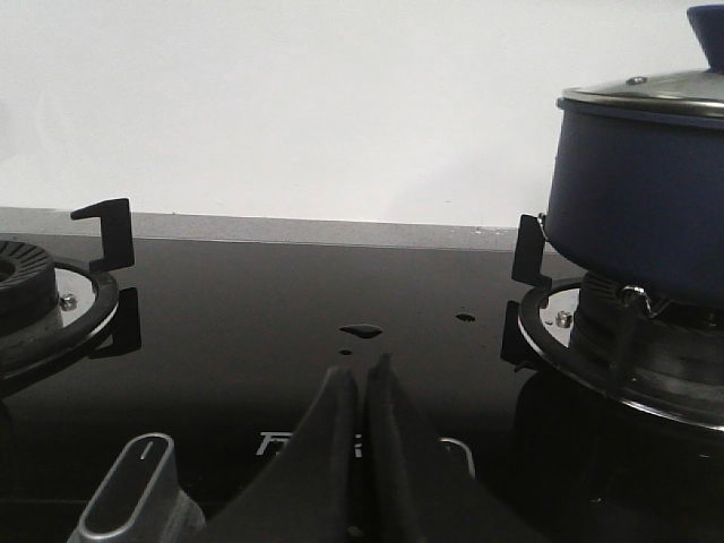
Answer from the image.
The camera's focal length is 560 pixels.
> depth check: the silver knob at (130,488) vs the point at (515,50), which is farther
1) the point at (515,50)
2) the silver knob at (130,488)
1
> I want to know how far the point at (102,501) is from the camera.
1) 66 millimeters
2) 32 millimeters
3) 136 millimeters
3
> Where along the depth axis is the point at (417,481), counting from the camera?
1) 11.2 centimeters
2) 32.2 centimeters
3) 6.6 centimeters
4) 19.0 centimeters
3
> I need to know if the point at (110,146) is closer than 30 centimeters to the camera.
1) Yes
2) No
2
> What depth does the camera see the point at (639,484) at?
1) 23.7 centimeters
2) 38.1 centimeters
1
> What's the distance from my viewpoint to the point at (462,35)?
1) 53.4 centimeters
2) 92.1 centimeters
1
